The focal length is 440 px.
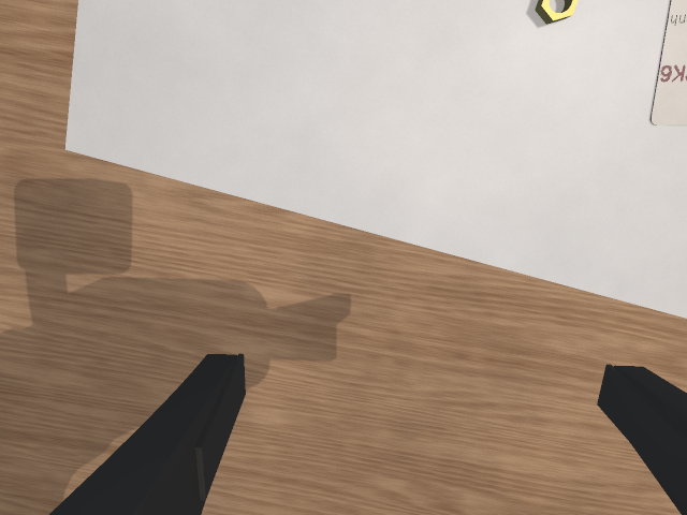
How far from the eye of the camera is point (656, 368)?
0.22 m

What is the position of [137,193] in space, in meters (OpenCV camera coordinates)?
(-0.094, -0.029, 0.202)

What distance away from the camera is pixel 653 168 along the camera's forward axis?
0.19 m

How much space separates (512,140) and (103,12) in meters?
0.18

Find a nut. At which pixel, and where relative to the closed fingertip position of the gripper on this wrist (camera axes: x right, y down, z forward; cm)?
[554, 16], offset (6.5, -11.9, 7.8)

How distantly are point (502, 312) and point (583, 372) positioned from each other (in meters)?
0.05

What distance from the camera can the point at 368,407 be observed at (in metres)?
0.23

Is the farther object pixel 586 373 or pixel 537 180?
pixel 586 373

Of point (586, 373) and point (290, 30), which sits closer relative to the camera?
point (290, 30)

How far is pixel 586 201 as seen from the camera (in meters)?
0.20

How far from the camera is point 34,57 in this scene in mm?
187

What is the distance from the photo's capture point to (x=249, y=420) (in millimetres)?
235

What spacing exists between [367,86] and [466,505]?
0.747 ft

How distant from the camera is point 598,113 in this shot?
0.19m

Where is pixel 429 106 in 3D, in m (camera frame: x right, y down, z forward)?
(0.037, -0.064, 0.189)

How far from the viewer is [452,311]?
215 mm

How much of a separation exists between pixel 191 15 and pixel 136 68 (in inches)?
1.26
